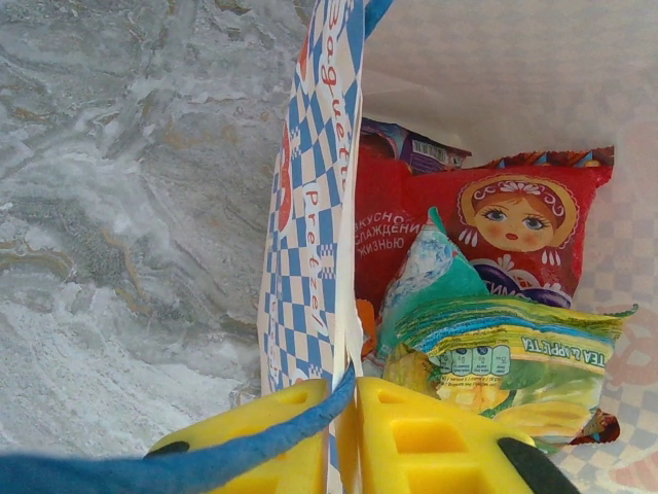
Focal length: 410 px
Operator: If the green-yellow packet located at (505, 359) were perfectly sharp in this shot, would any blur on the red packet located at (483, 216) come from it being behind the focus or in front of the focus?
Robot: behind the focus
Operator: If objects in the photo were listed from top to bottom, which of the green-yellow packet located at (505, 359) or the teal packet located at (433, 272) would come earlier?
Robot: the teal packet
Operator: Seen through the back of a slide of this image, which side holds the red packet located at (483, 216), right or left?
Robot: left
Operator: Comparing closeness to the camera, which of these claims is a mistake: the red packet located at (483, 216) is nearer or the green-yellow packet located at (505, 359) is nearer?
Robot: the red packet is nearer
